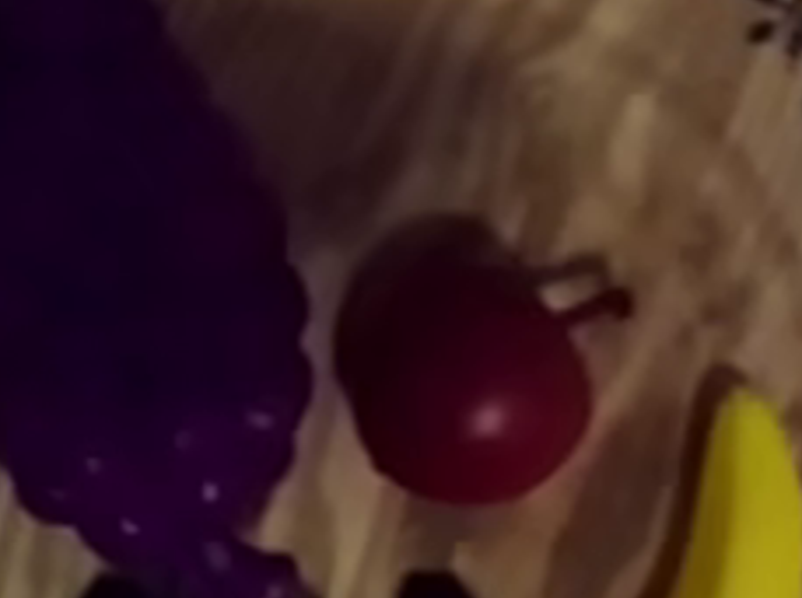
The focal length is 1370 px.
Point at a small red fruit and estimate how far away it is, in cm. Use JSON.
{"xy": [464, 368], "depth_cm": 25.3}
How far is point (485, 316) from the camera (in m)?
0.256
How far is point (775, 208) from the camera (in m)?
0.306
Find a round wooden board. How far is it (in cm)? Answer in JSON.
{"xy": [520, 22], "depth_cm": 28.4}
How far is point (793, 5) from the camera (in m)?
0.295
